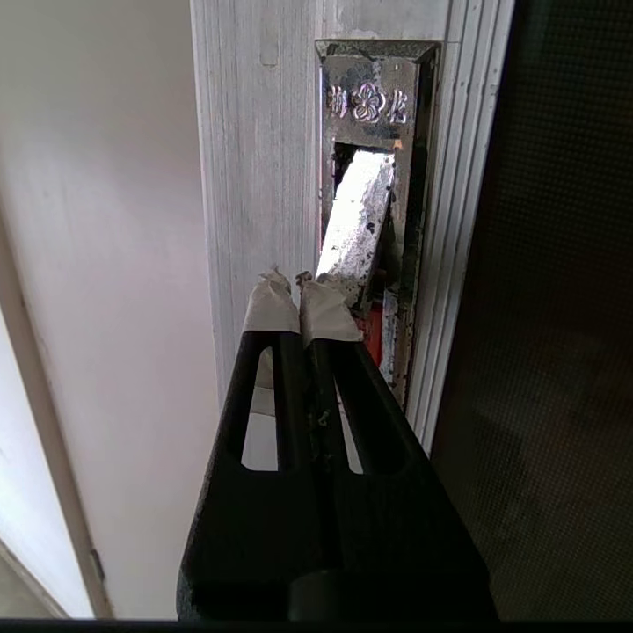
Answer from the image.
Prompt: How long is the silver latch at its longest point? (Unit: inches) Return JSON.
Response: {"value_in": 1.2}

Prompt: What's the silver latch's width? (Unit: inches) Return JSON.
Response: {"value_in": 0.5}

